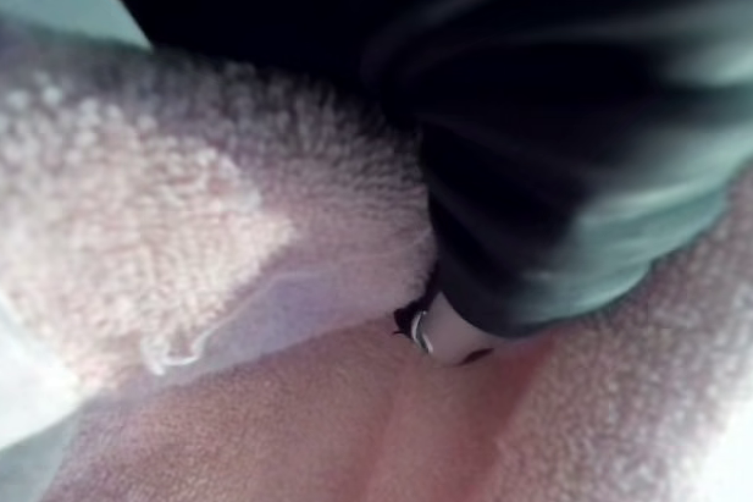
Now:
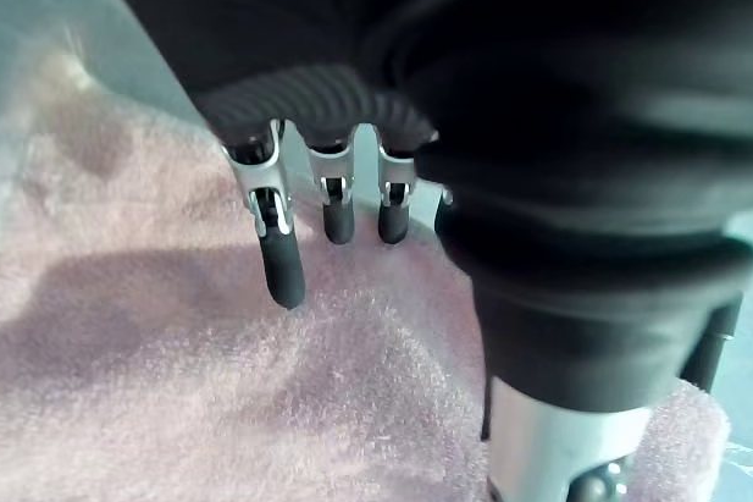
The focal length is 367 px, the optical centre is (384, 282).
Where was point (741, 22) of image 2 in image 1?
moved
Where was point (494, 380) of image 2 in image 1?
on the gripper
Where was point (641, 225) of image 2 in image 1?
moved
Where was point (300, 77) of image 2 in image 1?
moved
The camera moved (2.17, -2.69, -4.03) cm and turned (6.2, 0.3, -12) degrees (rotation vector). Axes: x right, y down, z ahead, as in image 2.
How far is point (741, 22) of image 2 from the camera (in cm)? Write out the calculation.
Same point in image 1: it moved, so can't triangulate
Depth: about 3.6 cm
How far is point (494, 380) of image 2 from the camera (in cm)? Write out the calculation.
Same point in image 1: it moves with the camera, so can't triangulate
Depth: about 7.5 cm
